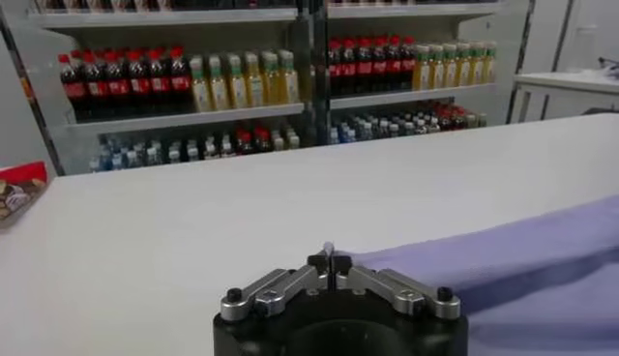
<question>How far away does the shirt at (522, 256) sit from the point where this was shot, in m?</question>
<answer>Depth: 0.27 m.</answer>
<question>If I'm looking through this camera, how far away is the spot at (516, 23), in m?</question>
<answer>1.40 m from the camera.</answer>
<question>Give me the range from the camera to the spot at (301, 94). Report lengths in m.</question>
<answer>Looks like 1.31 m.</answer>
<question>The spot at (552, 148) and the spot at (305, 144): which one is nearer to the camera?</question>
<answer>The spot at (552, 148) is the nearer one.</answer>
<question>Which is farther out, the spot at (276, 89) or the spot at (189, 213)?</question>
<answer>The spot at (276, 89) is further away.</answer>
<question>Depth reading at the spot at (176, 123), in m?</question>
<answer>I'd say 1.19 m.</answer>
